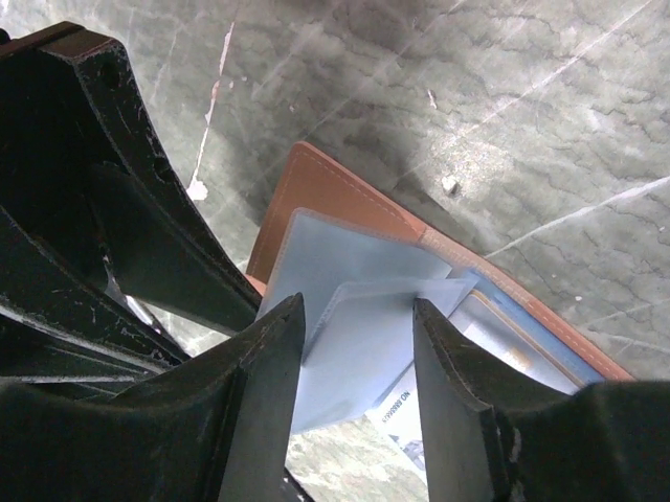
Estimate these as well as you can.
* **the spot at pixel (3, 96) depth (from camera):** 12.6 cm.
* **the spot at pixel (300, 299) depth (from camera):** 13.8 cm.
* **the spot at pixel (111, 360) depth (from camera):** 14.5 cm.
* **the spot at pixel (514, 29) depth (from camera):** 12.5 cm.
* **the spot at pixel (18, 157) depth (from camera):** 13.6 cm.
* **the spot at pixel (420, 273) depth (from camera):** 14.9 cm.
